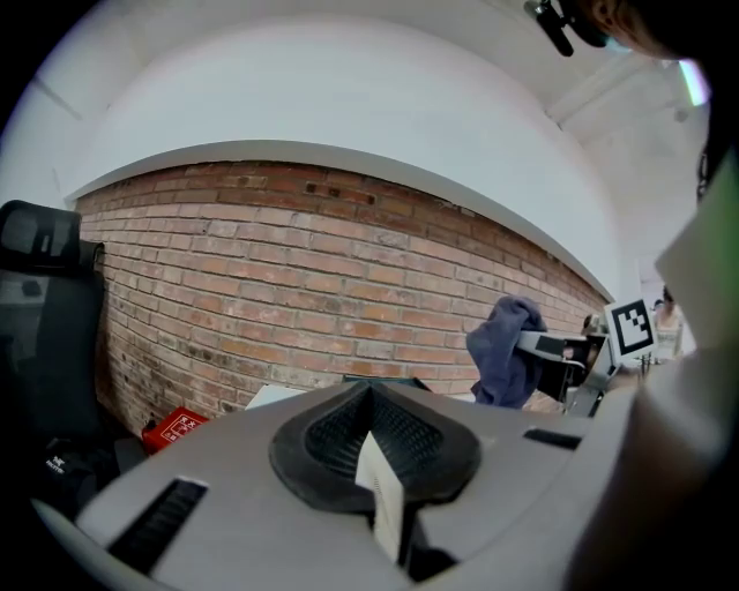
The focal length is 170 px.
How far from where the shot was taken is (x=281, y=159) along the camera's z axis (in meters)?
0.424

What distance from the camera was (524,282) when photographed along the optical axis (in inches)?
25.16

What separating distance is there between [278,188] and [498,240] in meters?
0.845

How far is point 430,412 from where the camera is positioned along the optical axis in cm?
6.6

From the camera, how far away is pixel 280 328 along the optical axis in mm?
480

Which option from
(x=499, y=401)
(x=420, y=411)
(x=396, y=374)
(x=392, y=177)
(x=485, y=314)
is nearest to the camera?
(x=420, y=411)

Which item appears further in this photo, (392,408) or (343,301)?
(343,301)

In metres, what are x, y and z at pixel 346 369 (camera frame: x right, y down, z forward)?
(-0.069, 0.230, 0.510)

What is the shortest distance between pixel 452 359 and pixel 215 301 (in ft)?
2.686

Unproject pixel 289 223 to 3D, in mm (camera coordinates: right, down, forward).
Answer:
(-245, -221, 484)

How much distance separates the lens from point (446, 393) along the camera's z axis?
0.568 meters

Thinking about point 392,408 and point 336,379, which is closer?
point 392,408

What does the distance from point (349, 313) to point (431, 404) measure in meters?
0.448

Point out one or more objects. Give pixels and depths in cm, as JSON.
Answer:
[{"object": "cloth", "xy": [504, 351], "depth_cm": 19.1}, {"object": "brick wall", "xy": [289, 289], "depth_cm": 48.6}]

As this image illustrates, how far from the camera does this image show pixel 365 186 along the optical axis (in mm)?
520

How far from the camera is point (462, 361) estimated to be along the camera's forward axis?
579mm

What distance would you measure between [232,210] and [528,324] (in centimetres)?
78.3

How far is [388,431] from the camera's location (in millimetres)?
85
